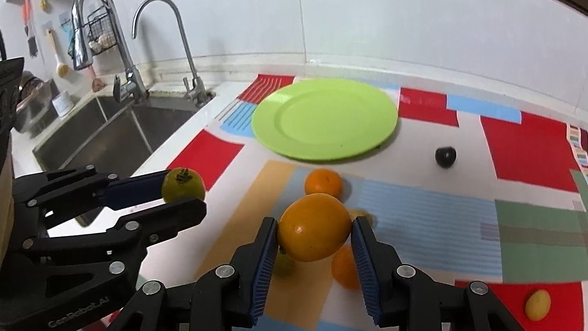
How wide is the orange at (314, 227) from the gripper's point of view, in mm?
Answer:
roughly 34 millimeters
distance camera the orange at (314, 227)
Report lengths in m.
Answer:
roughly 0.106 meters
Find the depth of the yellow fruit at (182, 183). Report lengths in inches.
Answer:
roughly 5.1 inches
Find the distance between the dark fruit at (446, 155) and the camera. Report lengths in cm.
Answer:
roughly 28.7 centimeters
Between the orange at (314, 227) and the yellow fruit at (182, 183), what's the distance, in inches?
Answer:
roughly 3.2 inches
